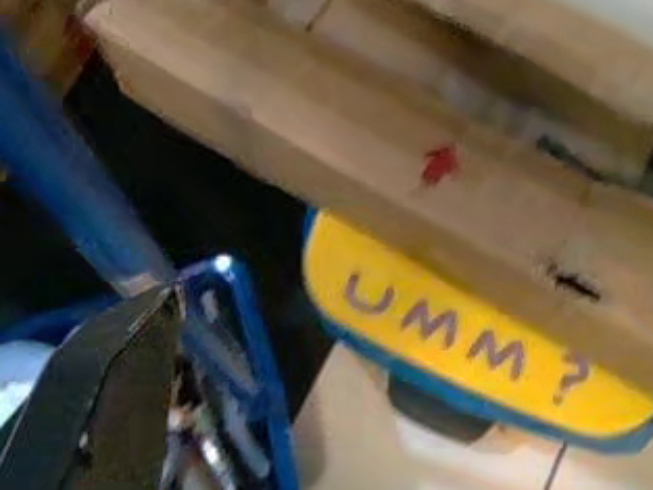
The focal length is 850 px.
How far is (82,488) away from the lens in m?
0.078

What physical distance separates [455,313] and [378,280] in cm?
5.2

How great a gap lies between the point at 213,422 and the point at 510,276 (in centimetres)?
37.3

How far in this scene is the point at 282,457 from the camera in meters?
0.668

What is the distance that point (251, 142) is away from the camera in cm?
49.9

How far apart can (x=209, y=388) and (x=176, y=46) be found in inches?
13.48

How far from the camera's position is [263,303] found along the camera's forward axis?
32.44 inches

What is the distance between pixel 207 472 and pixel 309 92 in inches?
15.16

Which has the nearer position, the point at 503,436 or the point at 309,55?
the point at 309,55

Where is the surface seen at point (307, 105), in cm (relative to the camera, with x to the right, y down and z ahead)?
(-1.1, -7.8, 47.7)

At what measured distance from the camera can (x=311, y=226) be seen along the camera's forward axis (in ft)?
1.759

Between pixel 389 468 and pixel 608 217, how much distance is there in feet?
1.350

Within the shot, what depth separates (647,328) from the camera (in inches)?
16.59

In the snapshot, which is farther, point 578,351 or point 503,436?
point 503,436

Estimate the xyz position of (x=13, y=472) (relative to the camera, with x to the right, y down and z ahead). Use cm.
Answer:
(-2.7, 2.0, 7.6)

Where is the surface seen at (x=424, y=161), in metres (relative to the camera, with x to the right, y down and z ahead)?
(0.053, -0.045, 0.460)

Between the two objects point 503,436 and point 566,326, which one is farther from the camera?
point 503,436

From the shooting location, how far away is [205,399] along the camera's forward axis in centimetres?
73.7

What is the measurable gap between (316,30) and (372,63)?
7.0cm

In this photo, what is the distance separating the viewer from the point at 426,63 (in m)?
0.538

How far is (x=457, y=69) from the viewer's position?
21.16 inches
